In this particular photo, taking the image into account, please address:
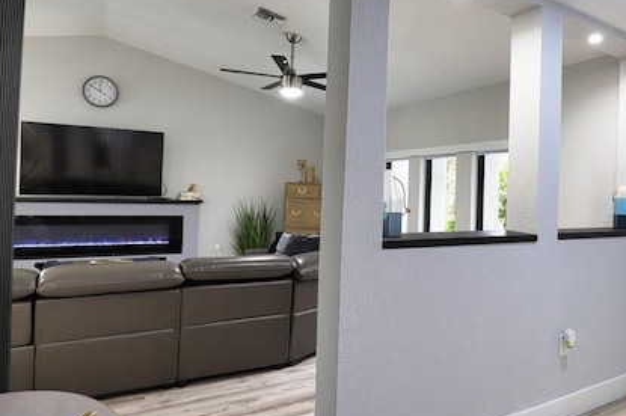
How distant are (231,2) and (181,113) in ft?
9.64

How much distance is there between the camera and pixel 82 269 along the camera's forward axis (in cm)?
283

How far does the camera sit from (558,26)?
2299 mm

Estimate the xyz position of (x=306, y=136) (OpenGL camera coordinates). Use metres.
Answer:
(-0.07, 1.22, -7.45)

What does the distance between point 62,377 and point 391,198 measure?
2204 mm

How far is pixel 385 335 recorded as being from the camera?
190 cm

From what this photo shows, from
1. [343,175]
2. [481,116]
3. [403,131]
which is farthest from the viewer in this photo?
[403,131]

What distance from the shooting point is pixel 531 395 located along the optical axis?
233 cm

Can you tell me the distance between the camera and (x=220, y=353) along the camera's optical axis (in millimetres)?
3177

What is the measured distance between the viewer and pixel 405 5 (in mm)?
3082

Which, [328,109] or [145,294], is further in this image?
[145,294]

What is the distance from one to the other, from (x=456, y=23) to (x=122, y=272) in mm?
2899

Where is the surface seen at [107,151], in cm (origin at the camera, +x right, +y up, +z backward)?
(-269, 78, -627)

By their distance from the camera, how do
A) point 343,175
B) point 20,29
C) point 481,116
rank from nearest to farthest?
point 20,29 → point 343,175 → point 481,116

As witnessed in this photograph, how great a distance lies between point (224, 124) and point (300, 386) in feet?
15.6

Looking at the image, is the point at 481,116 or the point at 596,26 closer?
the point at 596,26

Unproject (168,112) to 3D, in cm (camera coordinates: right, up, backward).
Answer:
(-205, 140, -663)

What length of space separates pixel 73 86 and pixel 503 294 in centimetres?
610

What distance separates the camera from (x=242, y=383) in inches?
125

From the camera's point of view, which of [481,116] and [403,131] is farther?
[403,131]

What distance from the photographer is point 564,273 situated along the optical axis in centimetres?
240

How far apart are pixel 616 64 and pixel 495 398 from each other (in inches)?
105

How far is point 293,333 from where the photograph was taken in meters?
3.39
